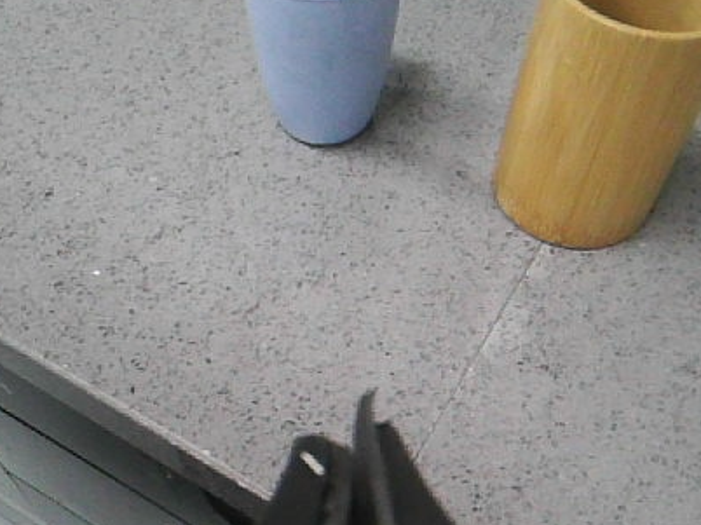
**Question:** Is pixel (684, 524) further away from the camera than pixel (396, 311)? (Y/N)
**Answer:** N.

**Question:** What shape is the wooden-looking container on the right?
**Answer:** It is roughly cylindrical, with an open round top.

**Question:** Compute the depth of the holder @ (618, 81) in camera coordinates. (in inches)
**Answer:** Approximately 13.4 inches.

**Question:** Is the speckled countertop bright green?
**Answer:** No, the speckled countertop is grey.

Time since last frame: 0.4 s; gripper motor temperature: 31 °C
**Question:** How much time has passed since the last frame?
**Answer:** 0.4 s have passed since the last frame.

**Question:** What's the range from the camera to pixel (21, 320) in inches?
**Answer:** Approximately 15.6 inches.

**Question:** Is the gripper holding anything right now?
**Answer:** No, the gripper doesn't appear to be holding anything.

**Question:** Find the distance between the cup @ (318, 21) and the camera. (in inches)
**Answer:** Approximately 15.0 inches.

